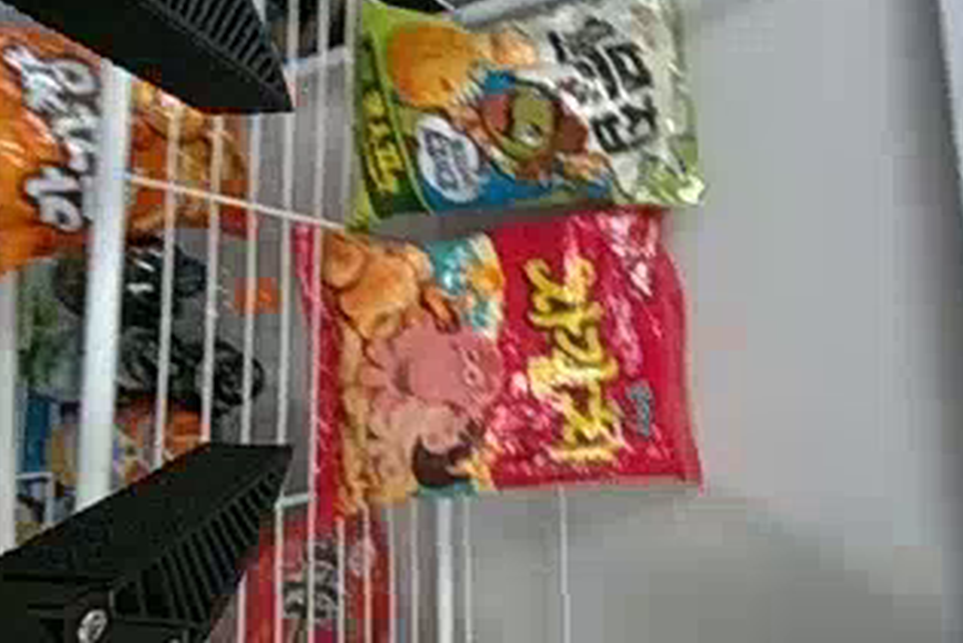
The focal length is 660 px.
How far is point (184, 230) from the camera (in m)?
0.527
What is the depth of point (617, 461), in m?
0.387
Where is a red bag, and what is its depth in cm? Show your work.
Location: (504, 367)
Edge pixels: (321, 374), (682, 346)
Size in pixels = sqrt((682 - 321)^2 + (374 - 346)^2) = 362 px
True size: about 22.0 cm
Depth = focal length * true size / size in pixels = 660 * 22.0 / 362 = 40.1 cm
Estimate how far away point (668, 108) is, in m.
0.411
